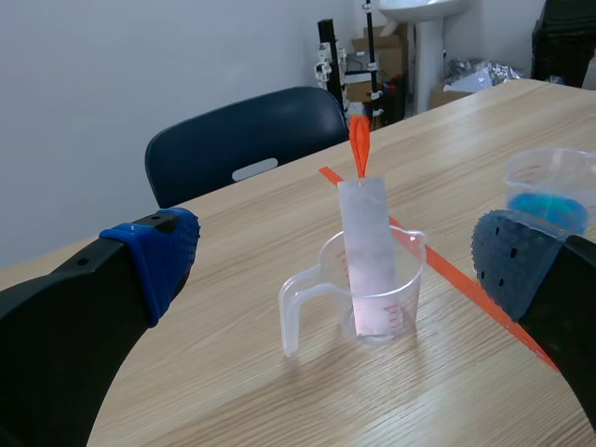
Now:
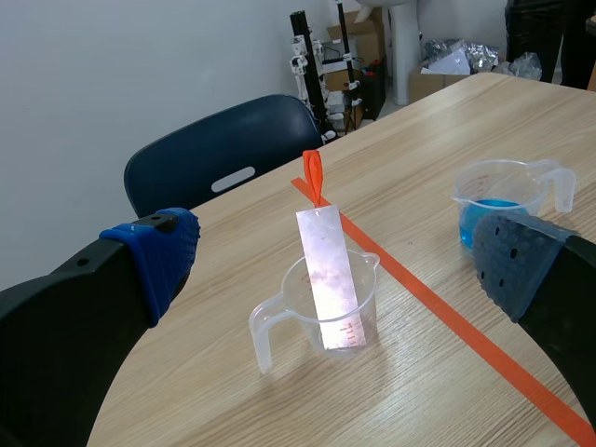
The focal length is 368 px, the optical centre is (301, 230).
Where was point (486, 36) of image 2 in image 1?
[511, 58]
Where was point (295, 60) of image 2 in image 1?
[319, 66]
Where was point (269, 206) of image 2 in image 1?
[295, 192]
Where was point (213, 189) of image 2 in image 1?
[234, 177]
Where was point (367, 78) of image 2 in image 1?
[388, 91]
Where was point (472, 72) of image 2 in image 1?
hidden
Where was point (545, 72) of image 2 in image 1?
hidden
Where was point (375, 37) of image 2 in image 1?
[399, 52]
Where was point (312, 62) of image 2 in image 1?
[336, 71]
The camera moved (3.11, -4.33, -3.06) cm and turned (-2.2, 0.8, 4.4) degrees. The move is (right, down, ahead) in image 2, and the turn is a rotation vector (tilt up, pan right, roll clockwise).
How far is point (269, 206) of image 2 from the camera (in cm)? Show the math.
Same point in image 1: (295, 192)
Lens distortion: small
Corrected for the turn = (295, 192) rotated by (2.2, -0.8, -4.4) degrees = (286, 178)
Disparity in y = 178 - 206 = -28 px
Pixels from centre = 178 - 230 = -52 px
Depth = (focal length * move down - pixels from centre * move ahead) / disparity = (368 * (-4.33) - (-52) * (-3.06)) / (-28) = (-1593.44 - 159.12) / (-28) = -1752.56 / (-28) = 62.6 cm
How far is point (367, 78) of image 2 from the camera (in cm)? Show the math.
Same point in image 1: (388, 91)
Lens distortion: small
Corrected for the turn = (388, 91) rotated by (2.2, -0.8, -4.4) degrees = (372, 69)
Disparity in y = 69 - 78 = -9 px, too small to triangulate
Estimated depth ~ 230.4 cm
